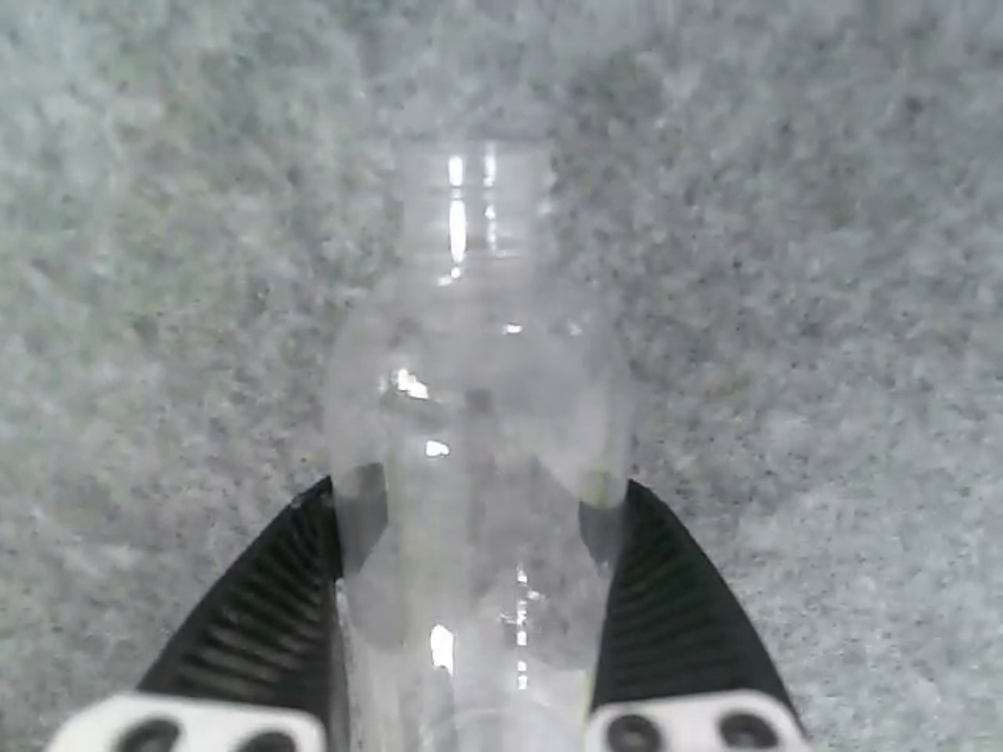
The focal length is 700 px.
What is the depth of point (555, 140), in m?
0.12
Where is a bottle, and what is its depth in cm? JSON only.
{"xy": [478, 395], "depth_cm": 12.3}
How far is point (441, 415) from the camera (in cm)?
12.4
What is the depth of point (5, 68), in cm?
11.1
